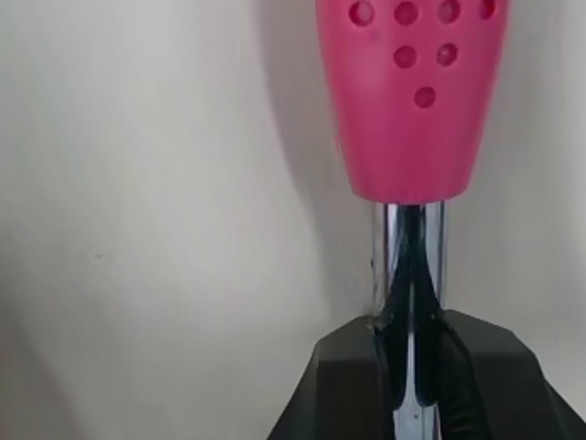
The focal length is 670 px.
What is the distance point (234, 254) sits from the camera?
0.092 meters

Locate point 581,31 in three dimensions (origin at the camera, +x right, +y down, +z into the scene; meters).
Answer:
(0.036, -0.024, 0.082)

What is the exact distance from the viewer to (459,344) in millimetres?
81

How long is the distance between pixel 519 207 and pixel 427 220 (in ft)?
0.052

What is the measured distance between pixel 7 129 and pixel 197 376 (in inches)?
1.66

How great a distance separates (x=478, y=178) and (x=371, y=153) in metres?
0.020

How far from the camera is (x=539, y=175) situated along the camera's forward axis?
0.293 ft

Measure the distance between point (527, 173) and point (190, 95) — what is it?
46 mm

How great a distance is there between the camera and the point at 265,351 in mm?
98

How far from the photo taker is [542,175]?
89 mm

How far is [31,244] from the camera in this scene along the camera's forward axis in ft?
0.292

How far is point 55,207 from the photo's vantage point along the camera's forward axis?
0.087 metres

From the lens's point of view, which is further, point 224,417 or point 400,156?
point 224,417

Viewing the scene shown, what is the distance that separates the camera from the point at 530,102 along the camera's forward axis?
0.282 ft

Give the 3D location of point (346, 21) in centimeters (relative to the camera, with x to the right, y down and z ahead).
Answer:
(0.6, -2.1, 7.2)

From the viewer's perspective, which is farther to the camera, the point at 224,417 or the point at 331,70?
the point at 224,417

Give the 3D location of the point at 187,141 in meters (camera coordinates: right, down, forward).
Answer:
(-0.013, -0.010, 0.086)

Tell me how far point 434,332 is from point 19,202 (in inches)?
2.24

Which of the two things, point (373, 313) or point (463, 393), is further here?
point (373, 313)

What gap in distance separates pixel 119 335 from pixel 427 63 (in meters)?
0.056

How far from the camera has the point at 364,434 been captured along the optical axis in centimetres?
6.7
